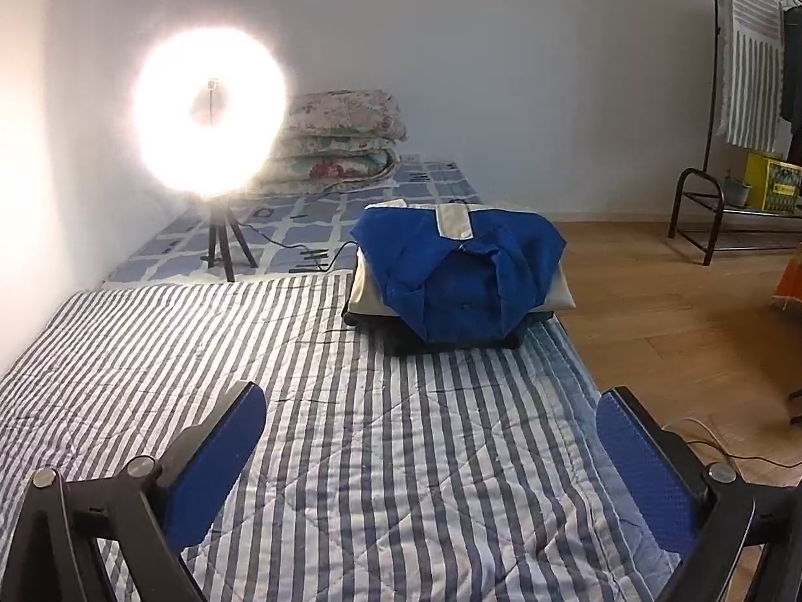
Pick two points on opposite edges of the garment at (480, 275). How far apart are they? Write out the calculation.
True size: about 24.7 cm
Endpoints: (374, 273), (552, 278)
Apparent size = sqrt((552 - 374)^2 + (278 - 273)^2) = 178 px
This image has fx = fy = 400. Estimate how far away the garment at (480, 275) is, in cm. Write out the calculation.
Depth = focal length * true size / apparent size = 400 * 24.7 / 178 = 55.5 cm
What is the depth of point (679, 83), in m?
1.653
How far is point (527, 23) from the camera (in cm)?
149.5
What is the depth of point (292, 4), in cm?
134.2
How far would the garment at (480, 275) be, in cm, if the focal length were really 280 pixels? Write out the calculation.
Depth = focal length * true size / apparent size = 280 * 24.7 / 178 = 38.9 cm
